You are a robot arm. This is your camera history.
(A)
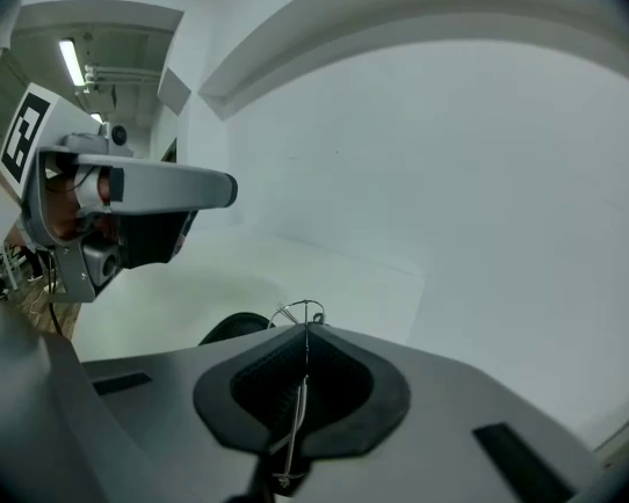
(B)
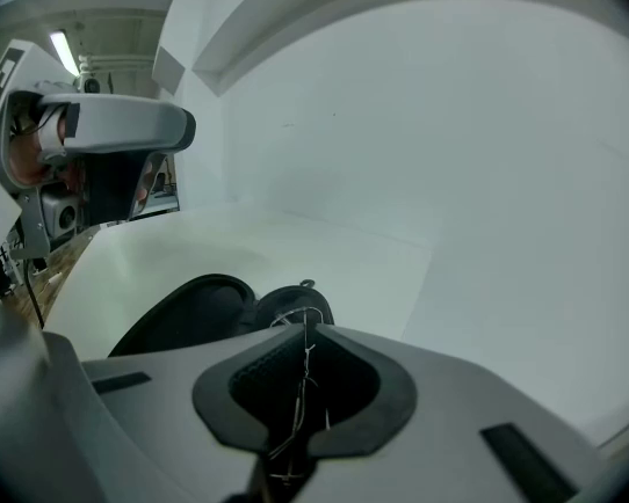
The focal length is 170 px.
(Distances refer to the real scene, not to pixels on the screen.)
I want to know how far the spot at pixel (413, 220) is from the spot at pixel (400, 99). 254 mm
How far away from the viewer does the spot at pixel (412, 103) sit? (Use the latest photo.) 248 mm
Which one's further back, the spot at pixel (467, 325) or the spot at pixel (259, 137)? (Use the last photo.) The spot at pixel (259, 137)
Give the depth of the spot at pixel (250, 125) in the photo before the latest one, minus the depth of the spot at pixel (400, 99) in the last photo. 369 mm
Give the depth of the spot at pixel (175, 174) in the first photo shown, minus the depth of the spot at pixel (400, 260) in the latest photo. -237 mm
